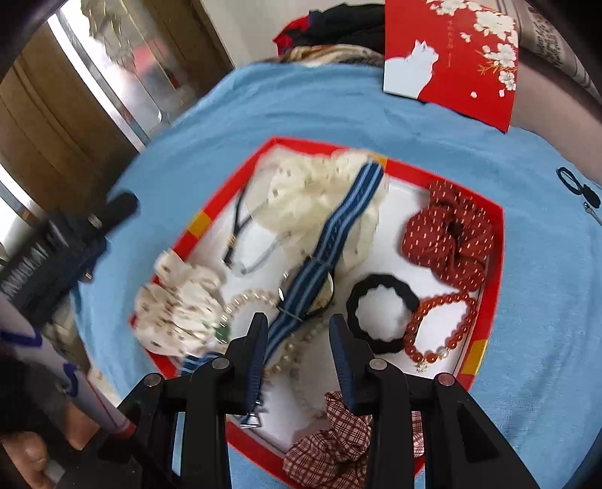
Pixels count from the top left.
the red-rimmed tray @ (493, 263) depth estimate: 13 cm
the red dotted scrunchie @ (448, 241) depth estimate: 14 cm
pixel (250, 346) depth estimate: 9 cm
